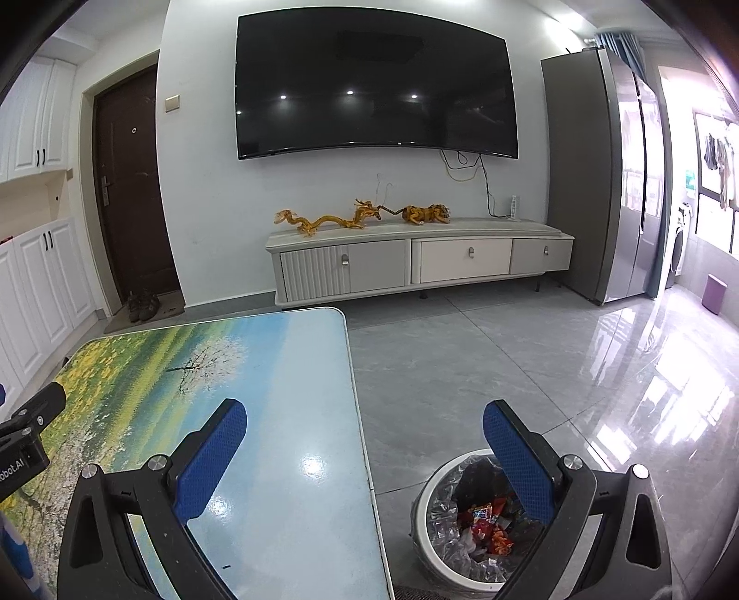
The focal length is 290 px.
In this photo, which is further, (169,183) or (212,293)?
(212,293)

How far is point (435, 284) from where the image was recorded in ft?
4.57

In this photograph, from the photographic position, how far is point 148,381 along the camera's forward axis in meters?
0.30

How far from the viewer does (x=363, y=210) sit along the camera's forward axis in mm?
1293

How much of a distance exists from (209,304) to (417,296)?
1193 millimetres

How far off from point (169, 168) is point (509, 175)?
78.51 inches

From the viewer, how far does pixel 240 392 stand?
28.7 centimetres

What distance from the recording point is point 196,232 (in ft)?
4.16

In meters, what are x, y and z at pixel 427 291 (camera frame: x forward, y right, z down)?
(1.610, 0.362, -0.177)

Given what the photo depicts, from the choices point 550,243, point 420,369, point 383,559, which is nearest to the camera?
point 383,559

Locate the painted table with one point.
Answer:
[295,383]

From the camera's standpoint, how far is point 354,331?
1269 millimetres

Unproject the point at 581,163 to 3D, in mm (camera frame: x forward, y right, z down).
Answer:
(1197, 1379, -1011)

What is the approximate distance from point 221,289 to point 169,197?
24.21 inches

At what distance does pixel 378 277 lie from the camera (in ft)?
4.24

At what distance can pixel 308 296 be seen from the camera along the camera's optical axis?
125.8cm

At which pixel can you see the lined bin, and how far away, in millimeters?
(423, 503), 340 millimeters

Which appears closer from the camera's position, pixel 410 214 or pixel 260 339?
pixel 260 339

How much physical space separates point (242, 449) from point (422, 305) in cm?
132.5
